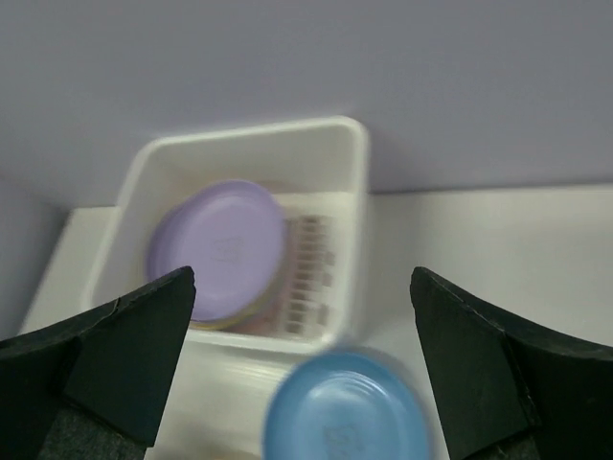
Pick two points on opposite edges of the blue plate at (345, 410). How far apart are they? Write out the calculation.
Real span ≈ 18.6 cm
Opposite edges: (270, 405), (420, 405)
Span in the image = 420 − 270 = 150 px
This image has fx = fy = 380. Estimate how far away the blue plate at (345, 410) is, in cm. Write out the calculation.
Depth = focal length × real span ÷ span in the image = 380 × 18.6 ÷ 150 = 47.1 cm
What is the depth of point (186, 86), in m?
0.447
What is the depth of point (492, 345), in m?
0.079
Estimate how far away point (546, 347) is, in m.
0.069
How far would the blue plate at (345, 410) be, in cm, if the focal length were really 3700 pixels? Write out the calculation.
Depth = focal length × real span ÷ span in the image = 3700 × 18.6 ÷ 150 = 458.8 cm
